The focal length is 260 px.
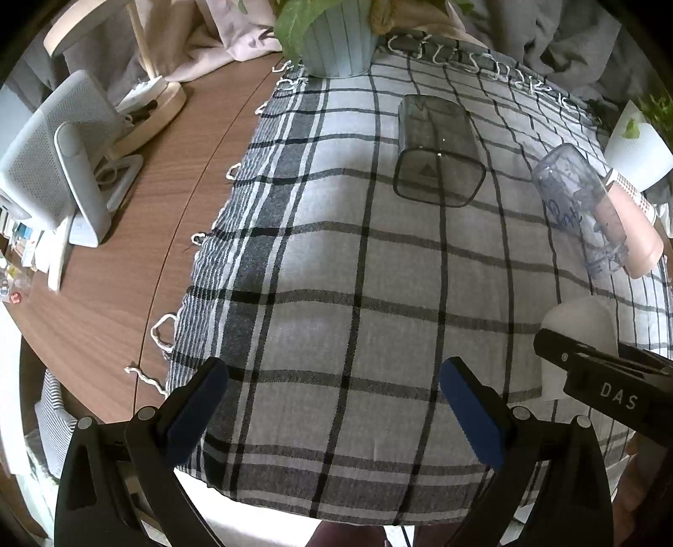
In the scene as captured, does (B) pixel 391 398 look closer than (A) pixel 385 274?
Yes

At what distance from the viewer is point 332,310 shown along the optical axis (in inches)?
6.70

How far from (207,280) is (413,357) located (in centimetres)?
15.8

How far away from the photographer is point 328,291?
0.174m

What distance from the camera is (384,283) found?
0.572ft

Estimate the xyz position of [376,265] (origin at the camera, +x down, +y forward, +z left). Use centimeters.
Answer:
(-1.5, 17.9, -3.0)

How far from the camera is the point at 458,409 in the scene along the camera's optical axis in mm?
84

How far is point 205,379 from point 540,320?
0.226 metres

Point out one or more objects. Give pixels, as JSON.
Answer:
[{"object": "blue vase", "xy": [336, 38]}, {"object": "grey speaker", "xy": [55, 160]}]

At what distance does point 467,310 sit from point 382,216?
9.4 cm

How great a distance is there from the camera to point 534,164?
0.682 ft

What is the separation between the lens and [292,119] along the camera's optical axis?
234 millimetres

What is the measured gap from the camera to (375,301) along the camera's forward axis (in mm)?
171

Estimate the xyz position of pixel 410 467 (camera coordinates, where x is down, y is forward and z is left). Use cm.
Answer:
(11.9, 13.4, -5.1)

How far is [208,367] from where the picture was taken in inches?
3.58

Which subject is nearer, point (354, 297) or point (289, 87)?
point (354, 297)

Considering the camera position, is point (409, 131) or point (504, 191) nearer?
point (409, 131)

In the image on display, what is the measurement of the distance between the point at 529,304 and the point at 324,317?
0.530 feet
